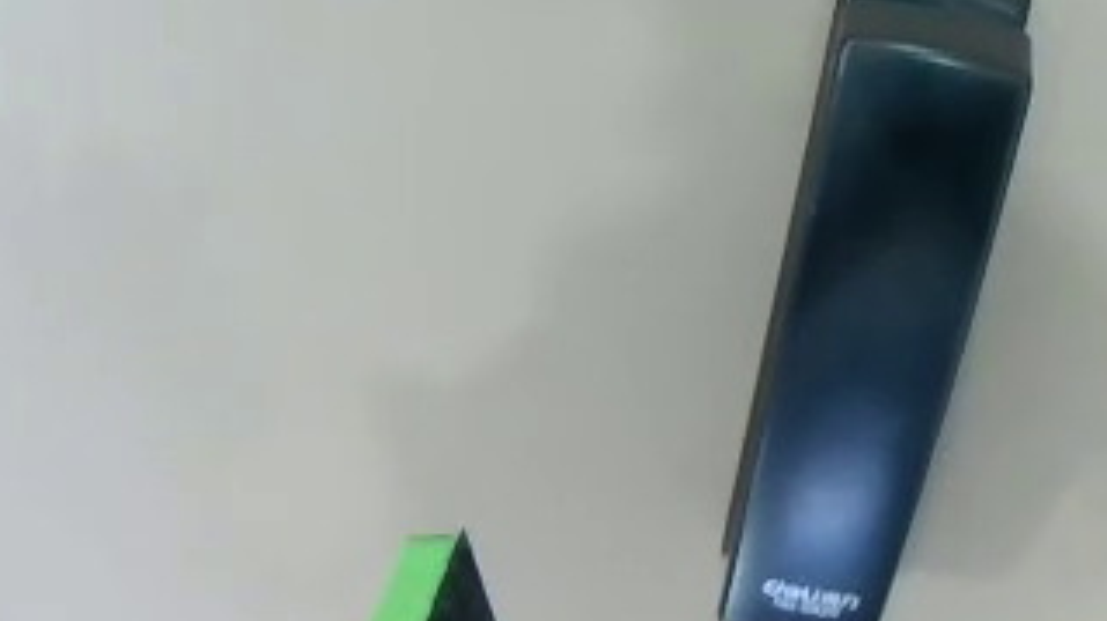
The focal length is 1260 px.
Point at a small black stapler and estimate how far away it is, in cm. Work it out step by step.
Position in the image: (879, 296)
Opposite edges: (779, 279), (973, 320)
Apparent size = √((973 - 779)² + (320 - 279)²) = 198 px
Physical size ≈ 2.9 cm
Depth = focal length × physical size / apparent size = 1260 × 2.9 / 198 = 18.5 cm
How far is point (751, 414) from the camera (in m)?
0.218
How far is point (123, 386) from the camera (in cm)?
25.7
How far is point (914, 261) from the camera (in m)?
0.179
